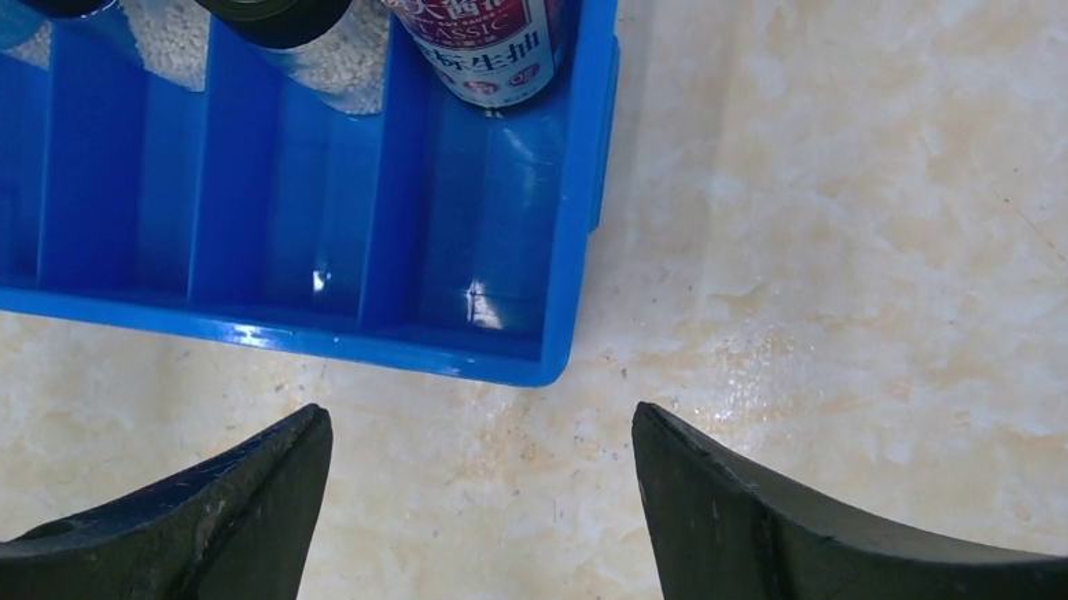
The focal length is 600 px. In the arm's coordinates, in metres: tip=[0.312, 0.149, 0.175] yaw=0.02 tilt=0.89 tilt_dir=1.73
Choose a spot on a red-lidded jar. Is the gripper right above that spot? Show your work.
Red-lidded jar: pixel (490, 41)
Going straight down, the gripper lands at: (519, 389)
Offset right in the picture: about -0.008 m
Offset up in the picture: about 0.121 m
Picture right, in the arm's axes = (cos(yaw), sin(yaw)) = (cos(0.02), sin(0.02)) = (1.000, 0.020)
Picture up, in the arm's axes = (-sin(yaw), cos(yaw)) = (-0.020, 1.000)
Move = offset right * picture right + offset up * picture up = -0.008 * (1.000, 0.020) + 0.121 * (-0.020, 1.000) = (-0.010, 0.121) m
New position = tip + move = (0.312, 0.149) + (-0.010, 0.121) = (0.302, 0.270) m
Distance to move = sqrt((-0.010)^2 + 0.121^2) = 0.121 m
Lined up (within 0.02 m)? 0.121 >= 0.02, so no
